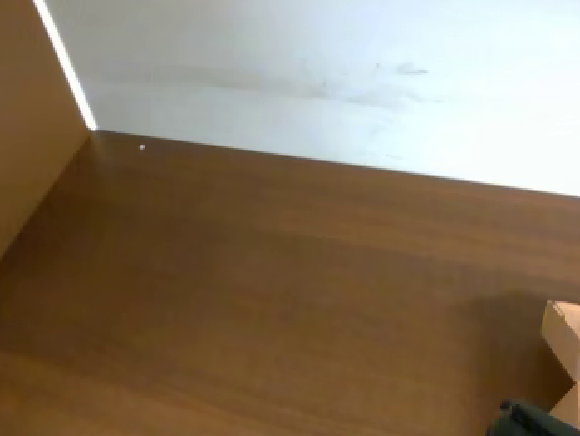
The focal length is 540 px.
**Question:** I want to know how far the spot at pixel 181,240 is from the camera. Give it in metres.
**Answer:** 0.755 m

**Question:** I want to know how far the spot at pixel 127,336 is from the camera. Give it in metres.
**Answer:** 0.655 m

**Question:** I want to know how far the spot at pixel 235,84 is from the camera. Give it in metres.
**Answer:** 0.782 m

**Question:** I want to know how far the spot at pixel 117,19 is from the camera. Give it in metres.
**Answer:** 0.751 m

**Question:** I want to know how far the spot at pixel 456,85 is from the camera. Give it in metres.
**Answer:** 0.700 m

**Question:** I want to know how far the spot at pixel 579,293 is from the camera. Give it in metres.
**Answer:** 0.675 m

